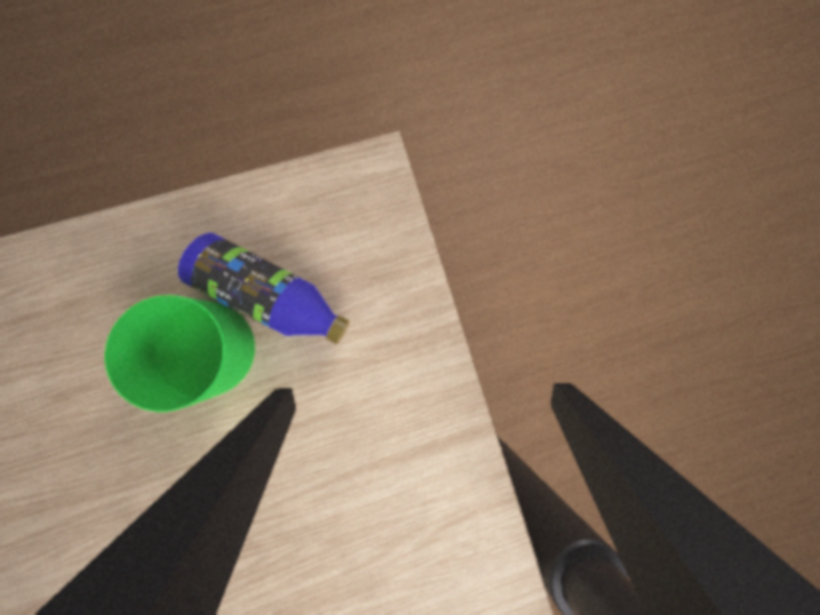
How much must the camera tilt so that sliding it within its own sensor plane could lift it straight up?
~85 deg

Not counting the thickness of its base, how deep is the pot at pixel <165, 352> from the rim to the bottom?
~6.3 cm

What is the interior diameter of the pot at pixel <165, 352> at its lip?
~10.5 cm

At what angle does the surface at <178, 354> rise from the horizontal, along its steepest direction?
~0 deg

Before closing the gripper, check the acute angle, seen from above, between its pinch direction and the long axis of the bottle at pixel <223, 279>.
~29 deg

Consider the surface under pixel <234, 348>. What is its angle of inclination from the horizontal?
~90 deg

